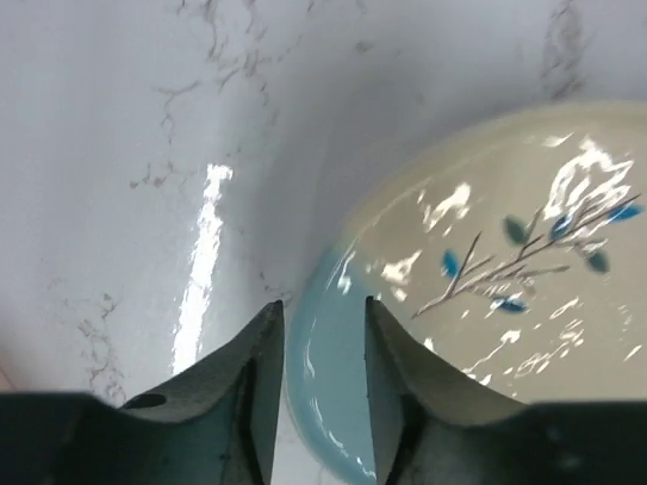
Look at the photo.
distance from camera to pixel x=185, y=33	7.5 inches.
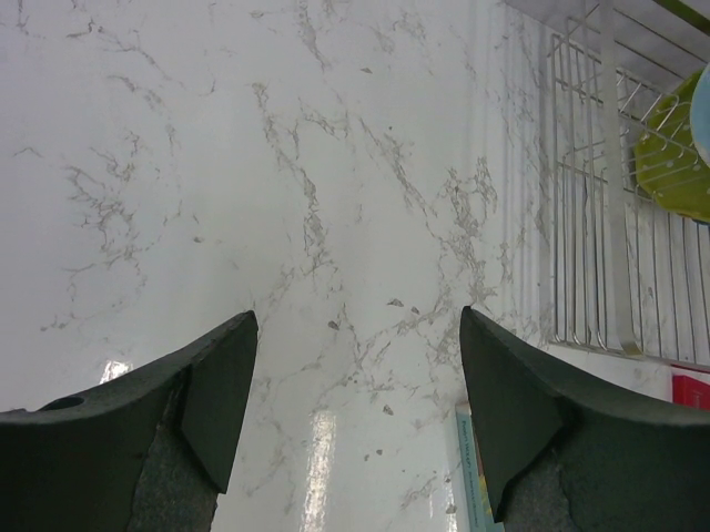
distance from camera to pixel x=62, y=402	3.0 inches.
